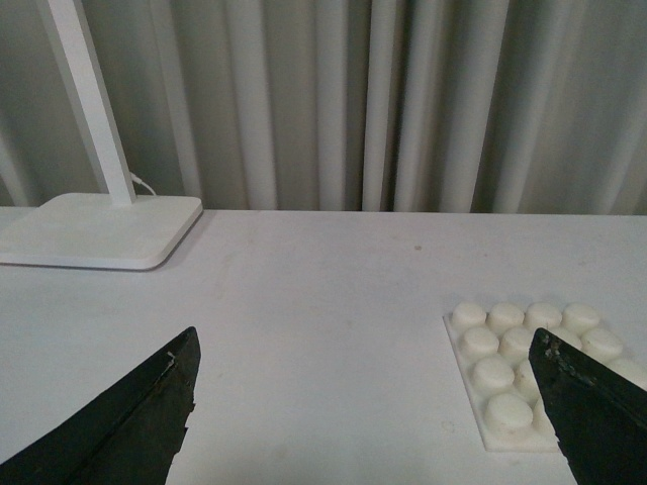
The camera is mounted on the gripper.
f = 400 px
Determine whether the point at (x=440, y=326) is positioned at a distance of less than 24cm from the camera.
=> Nope
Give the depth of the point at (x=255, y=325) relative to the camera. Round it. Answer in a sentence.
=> Looking through the camera, the point at (x=255, y=325) is about 36cm away.
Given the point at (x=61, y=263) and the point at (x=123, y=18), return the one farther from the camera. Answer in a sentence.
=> Comparing how far the point at (x=61, y=263) and the point at (x=123, y=18) are from the camera, the farther is the point at (x=123, y=18).
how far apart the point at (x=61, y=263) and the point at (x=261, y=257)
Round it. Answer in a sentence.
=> As the crow flies, the point at (x=61, y=263) to the point at (x=261, y=257) is 22cm.
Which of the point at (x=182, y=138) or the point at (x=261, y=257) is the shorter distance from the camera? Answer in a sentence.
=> Comparing the point at (x=182, y=138) and the point at (x=261, y=257), the smaller distance from the camera belongs to the point at (x=261, y=257).
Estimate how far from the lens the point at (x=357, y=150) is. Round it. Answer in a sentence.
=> In this image, the depth of the point at (x=357, y=150) is roughly 56cm.
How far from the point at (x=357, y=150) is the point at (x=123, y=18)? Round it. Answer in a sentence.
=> The Euclidean distance from the point at (x=123, y=18) to the point at (x=357, y=150) measures 34cm.
